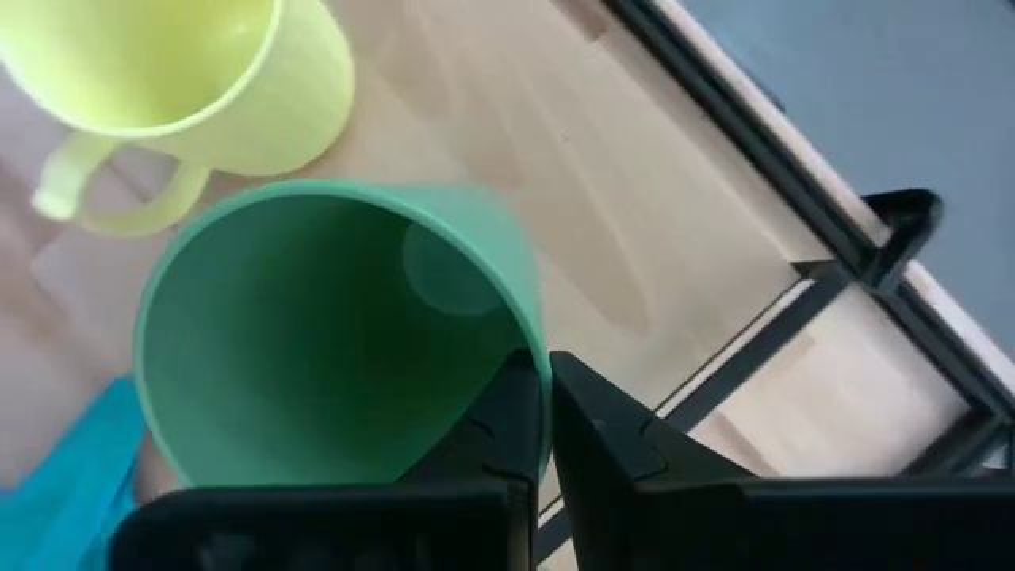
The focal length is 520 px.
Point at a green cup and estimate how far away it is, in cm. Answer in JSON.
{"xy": [340, 302], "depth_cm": 16.8}
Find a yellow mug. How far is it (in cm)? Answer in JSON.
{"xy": [213, 81], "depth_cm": 23.3}
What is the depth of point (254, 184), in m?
0.240
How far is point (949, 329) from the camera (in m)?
0.363
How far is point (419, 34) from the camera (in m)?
0.236
